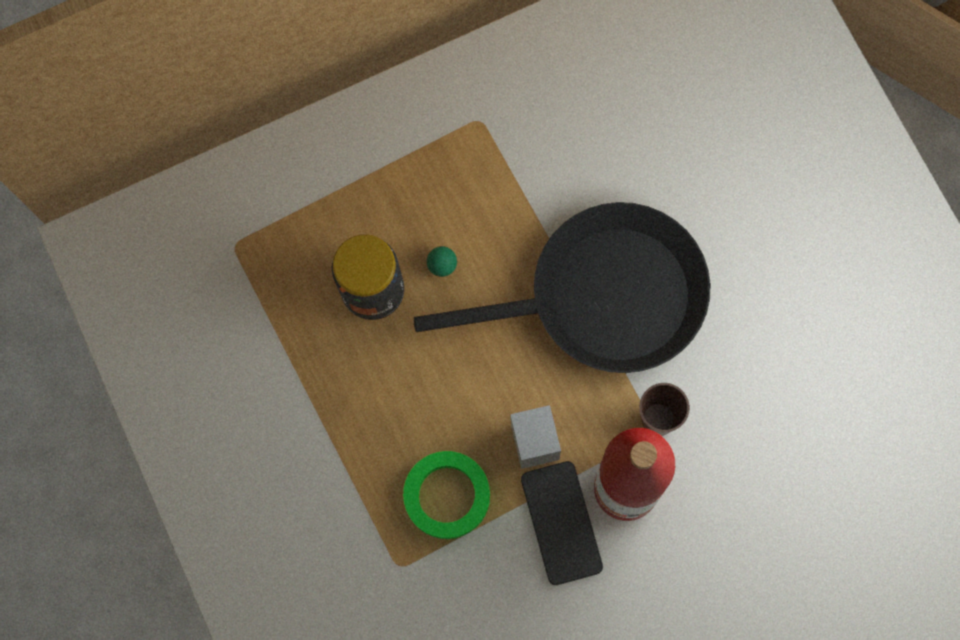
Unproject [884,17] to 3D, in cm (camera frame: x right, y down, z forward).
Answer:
(69.6, -52.1, 274.5)

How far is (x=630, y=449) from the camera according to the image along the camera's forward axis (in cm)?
187.1

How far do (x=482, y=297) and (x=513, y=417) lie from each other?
205mm

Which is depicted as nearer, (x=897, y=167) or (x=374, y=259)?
(x=374, y=259)

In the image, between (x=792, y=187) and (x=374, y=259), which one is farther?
(x=792, y=187)

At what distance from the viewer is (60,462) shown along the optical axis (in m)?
3.01

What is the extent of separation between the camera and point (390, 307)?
217.0 centimetres

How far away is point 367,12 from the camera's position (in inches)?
87.95

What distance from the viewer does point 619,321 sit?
7.194 feet

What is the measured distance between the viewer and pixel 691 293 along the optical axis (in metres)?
2.19

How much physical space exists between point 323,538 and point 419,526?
13.3 centimetres

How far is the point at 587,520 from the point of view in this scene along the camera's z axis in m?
2.13

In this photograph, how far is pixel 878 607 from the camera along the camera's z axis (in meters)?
2.10

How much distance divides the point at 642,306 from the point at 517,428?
0.26m

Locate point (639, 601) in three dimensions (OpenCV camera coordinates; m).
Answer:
(0.211, 0.373, 2.110)

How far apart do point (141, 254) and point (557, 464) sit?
0.65 meters
